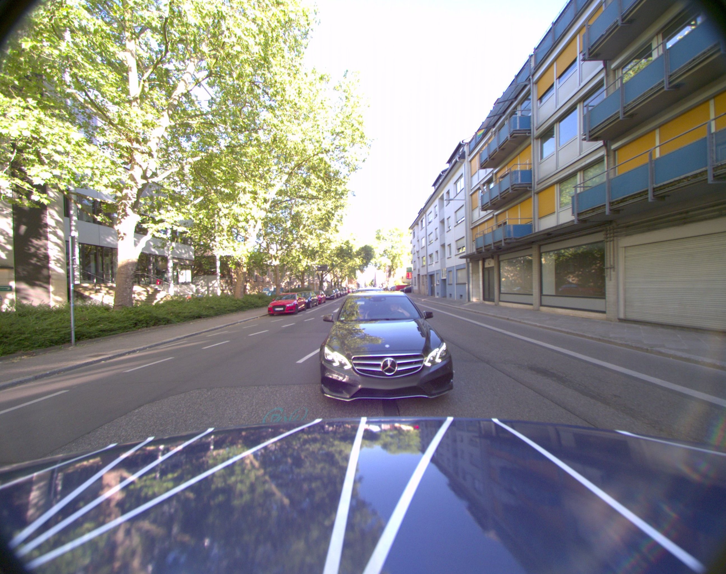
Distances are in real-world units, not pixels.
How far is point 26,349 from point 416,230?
43.3 m

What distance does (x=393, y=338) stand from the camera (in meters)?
3.74

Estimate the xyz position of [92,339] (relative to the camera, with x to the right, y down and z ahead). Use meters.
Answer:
(-8.59, 1.57, 8.04)

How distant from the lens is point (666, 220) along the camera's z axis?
728 cm

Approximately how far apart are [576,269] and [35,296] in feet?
101

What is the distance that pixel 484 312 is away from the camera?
14730 mm

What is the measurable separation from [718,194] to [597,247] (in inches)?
170

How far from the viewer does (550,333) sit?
28.9ft

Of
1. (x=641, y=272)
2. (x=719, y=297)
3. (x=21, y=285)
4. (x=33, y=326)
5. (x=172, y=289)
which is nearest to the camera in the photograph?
(x=719, y=297)

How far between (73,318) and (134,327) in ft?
5.48

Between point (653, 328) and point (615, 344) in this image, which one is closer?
point (615, 344)

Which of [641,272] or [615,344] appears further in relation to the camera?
[641,272]

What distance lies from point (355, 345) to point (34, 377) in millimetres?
7243

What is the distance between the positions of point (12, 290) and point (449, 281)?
97.7 feet

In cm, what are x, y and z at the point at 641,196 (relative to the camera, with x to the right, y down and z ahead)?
(728, -246, 669)

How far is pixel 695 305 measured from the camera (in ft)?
22.3

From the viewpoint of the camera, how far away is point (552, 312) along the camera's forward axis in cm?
1208

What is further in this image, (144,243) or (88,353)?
(144,243)

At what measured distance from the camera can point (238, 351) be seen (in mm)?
7320

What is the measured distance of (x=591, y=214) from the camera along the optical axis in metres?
8.23

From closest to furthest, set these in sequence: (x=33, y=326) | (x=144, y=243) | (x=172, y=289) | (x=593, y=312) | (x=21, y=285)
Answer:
1. (x=33, y=326)
2. (x=593, y=312)
3. (x=144, y=243)
4. (x=21, y=285)
5. (x=172, y=289)

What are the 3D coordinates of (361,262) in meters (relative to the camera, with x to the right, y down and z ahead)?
(-0.69, -7.18, 66.23)

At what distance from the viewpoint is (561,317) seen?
37.3 feet
